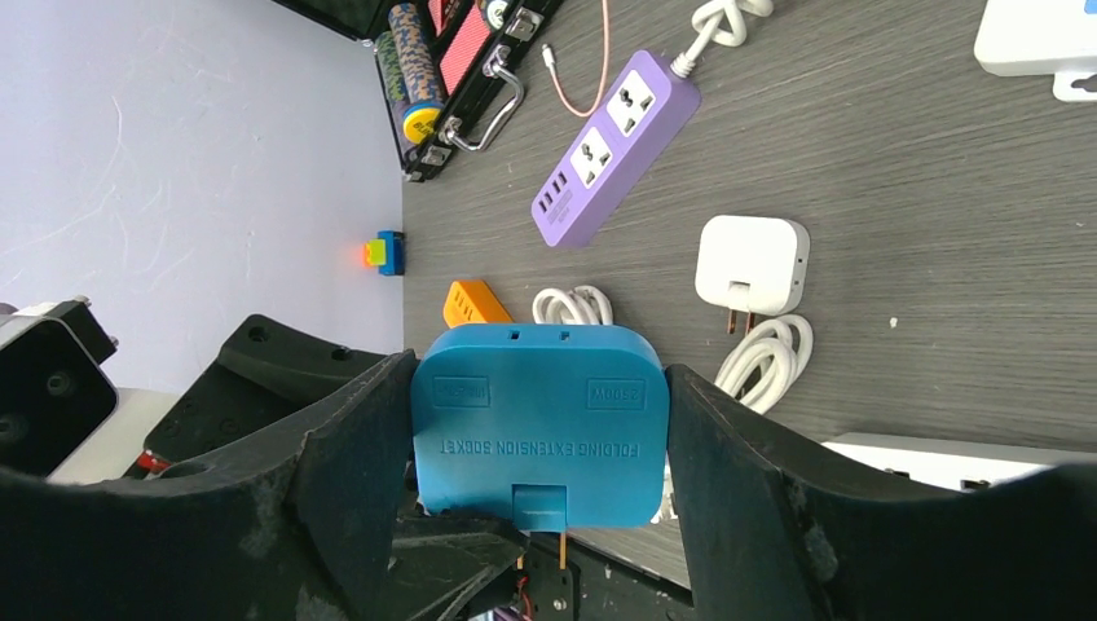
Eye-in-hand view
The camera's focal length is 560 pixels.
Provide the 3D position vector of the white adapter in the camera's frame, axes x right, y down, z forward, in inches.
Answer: 4.7, -1.1, 13.0
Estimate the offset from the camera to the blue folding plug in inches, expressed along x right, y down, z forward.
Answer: -0.1, 1.1, 5.4
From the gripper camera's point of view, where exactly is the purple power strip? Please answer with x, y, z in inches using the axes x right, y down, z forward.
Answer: 1.9, -4.7, 15.5
